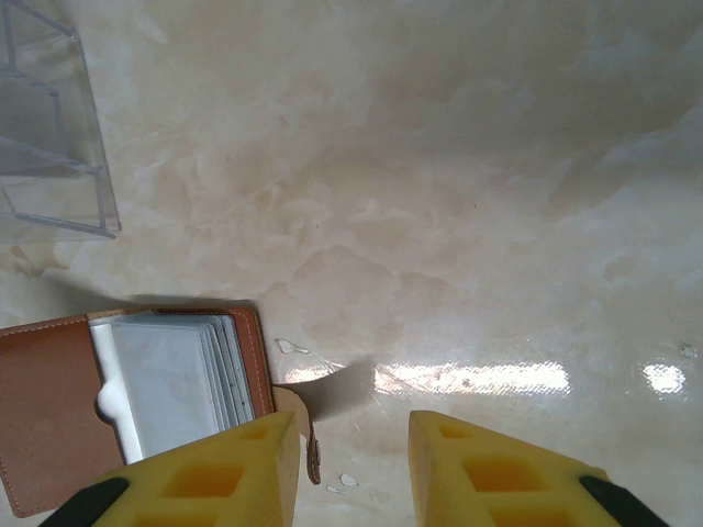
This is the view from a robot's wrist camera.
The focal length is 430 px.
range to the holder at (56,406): 22.5 cm
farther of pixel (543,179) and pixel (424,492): pixel (543,179)
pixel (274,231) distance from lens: 18.6 cm
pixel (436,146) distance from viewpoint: 15.5 cm
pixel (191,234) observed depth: 20.2 cm
